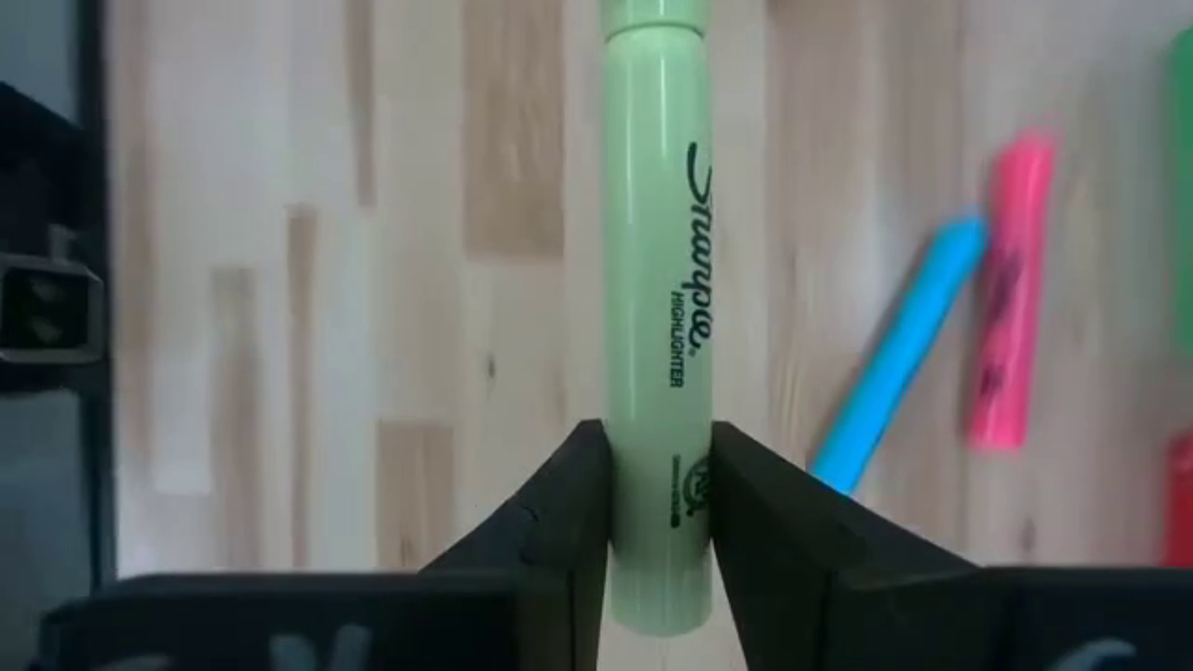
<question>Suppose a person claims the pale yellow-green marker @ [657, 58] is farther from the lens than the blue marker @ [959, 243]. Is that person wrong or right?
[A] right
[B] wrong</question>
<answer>[B]</answer>
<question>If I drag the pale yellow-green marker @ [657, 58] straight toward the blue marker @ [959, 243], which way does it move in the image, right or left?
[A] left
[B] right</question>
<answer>[B]</answer>
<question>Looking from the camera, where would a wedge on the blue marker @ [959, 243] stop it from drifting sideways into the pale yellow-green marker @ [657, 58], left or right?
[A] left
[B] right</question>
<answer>[A]</answer>
